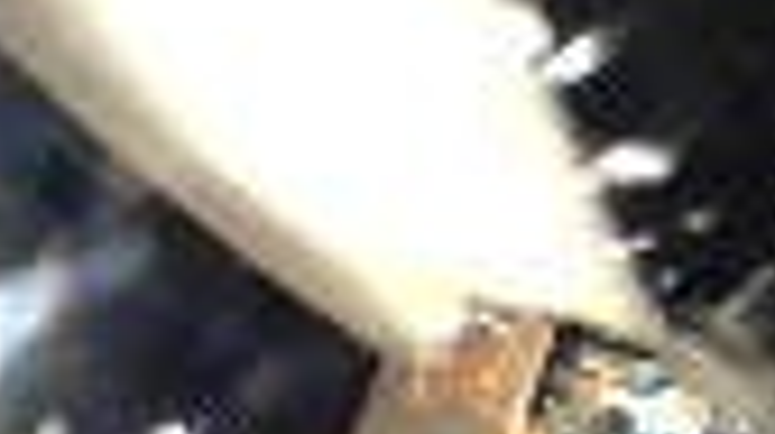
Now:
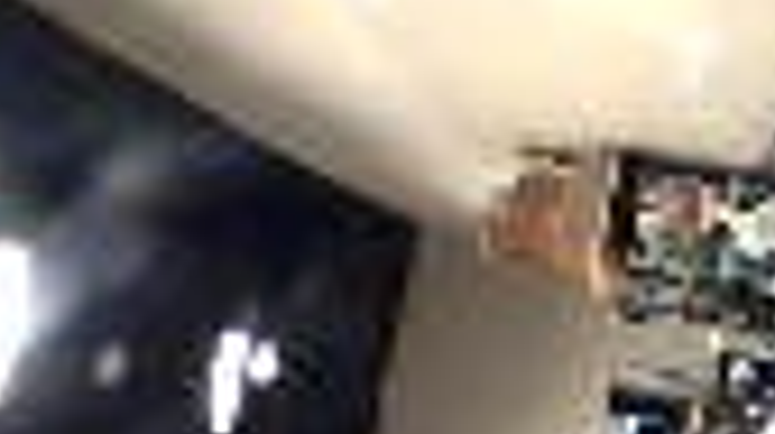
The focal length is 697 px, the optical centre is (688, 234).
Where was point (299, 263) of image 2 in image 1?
[249, 371]
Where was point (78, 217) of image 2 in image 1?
[44, 282]
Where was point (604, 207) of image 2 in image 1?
[532, 373]
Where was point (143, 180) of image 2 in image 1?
[109, 259]
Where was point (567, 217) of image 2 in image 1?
[500, 374]
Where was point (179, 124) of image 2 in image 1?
[150, 211]
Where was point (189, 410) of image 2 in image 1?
out of view
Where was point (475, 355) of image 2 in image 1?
out of view
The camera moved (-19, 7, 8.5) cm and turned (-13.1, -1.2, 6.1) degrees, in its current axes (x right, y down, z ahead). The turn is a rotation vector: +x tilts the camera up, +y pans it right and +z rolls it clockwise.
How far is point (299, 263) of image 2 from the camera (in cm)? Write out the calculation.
Match in image 1: (249, 371)
Lens distortion: too large to triangulate
Depth ≈ 481.9 cm
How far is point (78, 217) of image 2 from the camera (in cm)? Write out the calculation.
Match in image 1: (44, 282)
Lens distortion: too large to triangulate
Depth ≈ 282.6 cm
